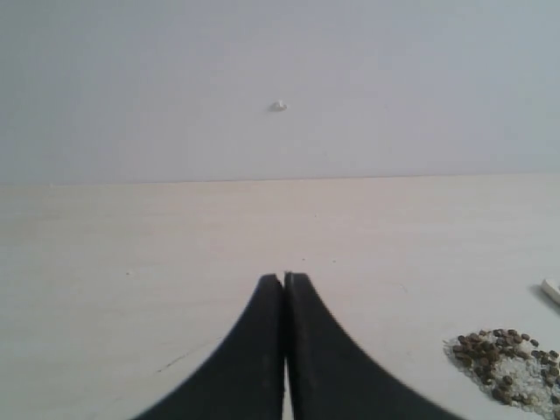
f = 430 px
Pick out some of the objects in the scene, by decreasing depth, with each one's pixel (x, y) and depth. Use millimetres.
1. white plastic object: [551, 287], 497 mm
2. dark brown bean: [497, 394], 365 mm

